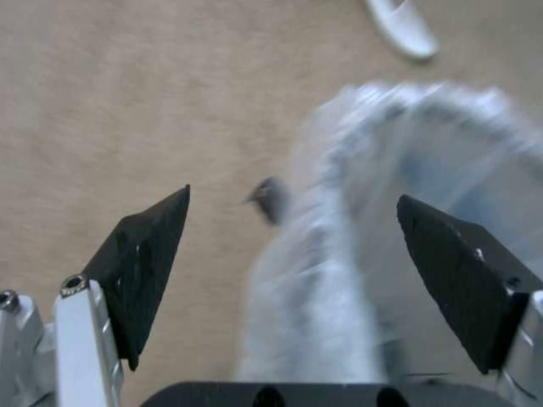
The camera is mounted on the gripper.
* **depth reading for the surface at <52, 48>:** 57.4 centimeters
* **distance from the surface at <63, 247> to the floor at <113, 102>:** 24.5 centimeters
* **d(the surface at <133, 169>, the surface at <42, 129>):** 18.3 centimeters
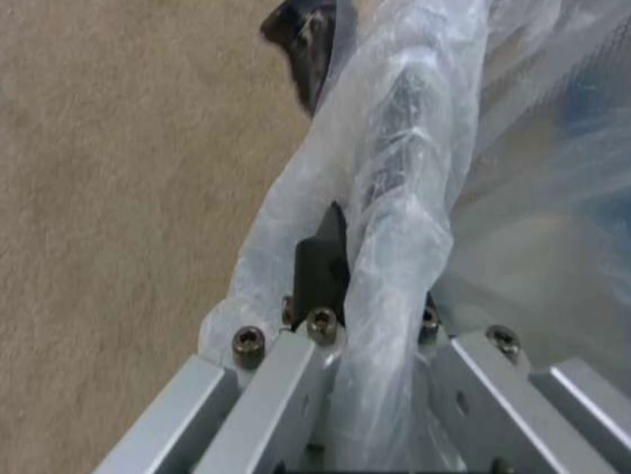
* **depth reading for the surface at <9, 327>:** 35.4 centimeters
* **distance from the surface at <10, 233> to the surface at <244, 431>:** 42.9 centimeters
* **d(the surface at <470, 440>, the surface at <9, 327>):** 43.5 centimeters
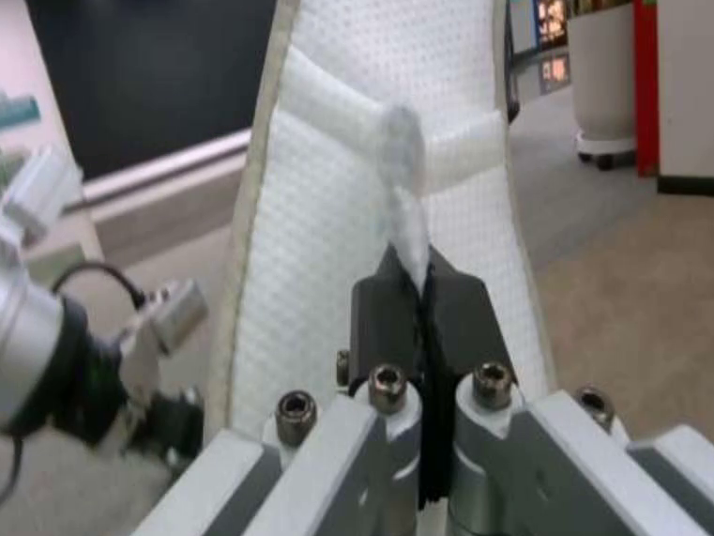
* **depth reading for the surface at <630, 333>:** 92.7 centimeters
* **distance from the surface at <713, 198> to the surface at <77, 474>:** 188.1 centimeters
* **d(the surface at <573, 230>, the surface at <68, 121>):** 543.6 centimeters
